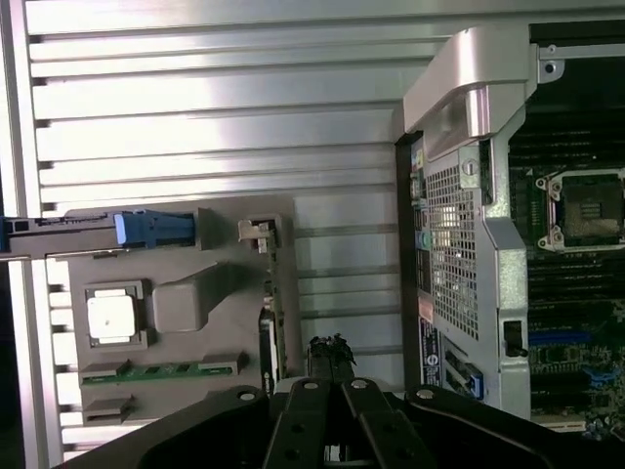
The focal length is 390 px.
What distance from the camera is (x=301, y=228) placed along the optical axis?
372mm

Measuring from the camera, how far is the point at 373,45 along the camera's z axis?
14.38 inches

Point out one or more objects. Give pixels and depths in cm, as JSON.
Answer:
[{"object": "case", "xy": [469, 244], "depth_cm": 24.1}, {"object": "holder", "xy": [186, 293], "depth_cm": 22.8}, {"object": "gpu", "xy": [273, 318], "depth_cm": 29.9}]

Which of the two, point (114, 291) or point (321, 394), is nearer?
point (321, 394)

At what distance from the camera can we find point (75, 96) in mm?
370

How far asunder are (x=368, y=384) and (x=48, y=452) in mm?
419

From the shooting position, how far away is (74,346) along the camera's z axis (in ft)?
1.222

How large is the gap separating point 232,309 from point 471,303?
219 mm

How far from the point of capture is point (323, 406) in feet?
0.314

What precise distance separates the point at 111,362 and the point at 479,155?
1.189 feet

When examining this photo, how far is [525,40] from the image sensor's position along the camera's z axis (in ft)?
0.660

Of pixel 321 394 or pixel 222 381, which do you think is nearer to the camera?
pixel 321 394

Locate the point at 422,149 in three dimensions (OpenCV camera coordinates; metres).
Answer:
(0.093, -0.076, 0.323)

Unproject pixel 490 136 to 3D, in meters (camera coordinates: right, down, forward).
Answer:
(0.101, -0.058, 0.215)

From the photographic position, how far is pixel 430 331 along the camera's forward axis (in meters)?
0.360

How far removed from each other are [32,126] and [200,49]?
0.180 m

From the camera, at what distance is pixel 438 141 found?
292mm
